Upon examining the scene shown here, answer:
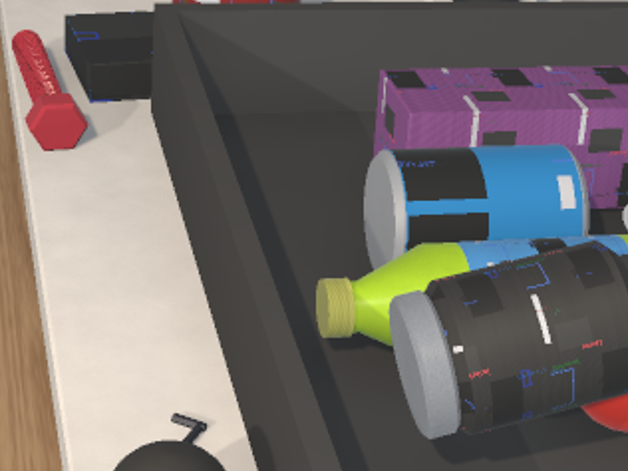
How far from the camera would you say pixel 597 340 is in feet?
2.417

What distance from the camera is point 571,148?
3.291 feet

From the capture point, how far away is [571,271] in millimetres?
747

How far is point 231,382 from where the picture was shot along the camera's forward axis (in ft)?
2.815

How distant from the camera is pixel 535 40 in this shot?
1.127 metres

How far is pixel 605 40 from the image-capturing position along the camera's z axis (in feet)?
3.733

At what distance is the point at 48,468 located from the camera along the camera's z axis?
1.987 metres
